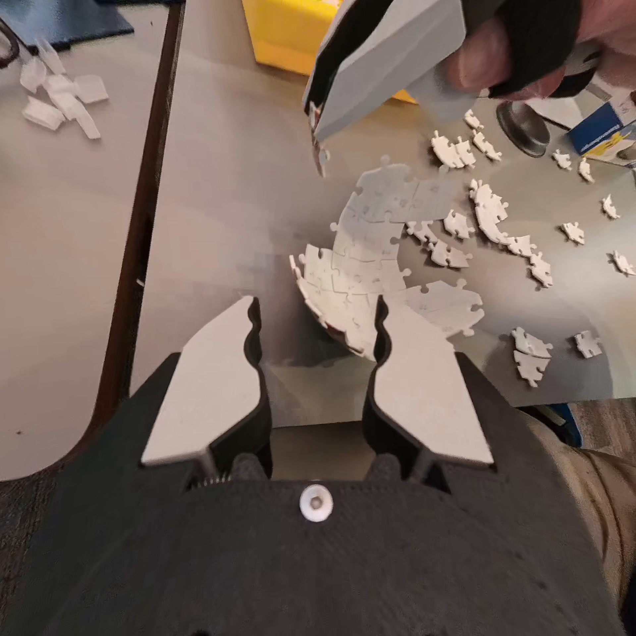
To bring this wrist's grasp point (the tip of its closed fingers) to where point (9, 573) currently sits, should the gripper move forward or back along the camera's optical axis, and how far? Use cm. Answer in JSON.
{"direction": "forward", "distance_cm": 39.3}

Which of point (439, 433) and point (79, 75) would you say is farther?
point (79, 75)

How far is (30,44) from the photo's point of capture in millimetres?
168

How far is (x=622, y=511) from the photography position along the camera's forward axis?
0.743ft

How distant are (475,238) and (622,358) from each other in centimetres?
21.4

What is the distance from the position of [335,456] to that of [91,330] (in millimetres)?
148

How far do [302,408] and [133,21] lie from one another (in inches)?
12.36

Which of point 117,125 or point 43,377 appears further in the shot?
point 117,125

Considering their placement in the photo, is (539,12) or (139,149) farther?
(139,149)

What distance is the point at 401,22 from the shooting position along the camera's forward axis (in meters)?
0.093

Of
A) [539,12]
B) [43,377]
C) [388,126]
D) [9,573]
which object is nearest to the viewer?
[539,12]

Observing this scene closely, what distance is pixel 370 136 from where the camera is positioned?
0.811 feet

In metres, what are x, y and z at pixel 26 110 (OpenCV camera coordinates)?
(-0.168, -0.120, 0.154)

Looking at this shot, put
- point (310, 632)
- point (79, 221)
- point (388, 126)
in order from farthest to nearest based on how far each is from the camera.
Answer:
point (388, 126), point (79, 221), point (310, 632)

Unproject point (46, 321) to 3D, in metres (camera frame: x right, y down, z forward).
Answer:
(-0.135, 0.002, 0.132)

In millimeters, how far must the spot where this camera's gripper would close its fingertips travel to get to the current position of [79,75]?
221

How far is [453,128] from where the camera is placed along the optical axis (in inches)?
11.96

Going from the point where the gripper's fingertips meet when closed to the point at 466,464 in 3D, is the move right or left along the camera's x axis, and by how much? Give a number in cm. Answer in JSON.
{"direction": "right", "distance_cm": 3.3}

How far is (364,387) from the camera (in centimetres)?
17.0

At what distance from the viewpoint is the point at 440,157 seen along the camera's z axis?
0.870 ft

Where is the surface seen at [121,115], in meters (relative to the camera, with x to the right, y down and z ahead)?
(-0.132, -0.136, 0.179)

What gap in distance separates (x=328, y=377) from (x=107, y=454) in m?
0.117

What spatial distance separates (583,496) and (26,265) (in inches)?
17.36

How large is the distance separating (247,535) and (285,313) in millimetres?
128

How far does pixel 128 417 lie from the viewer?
0.225 feet

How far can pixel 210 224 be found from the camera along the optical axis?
16.7 cm

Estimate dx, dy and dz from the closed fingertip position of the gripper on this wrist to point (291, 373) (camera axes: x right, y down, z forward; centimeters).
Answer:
(-1.6, 4.2, 1.3)
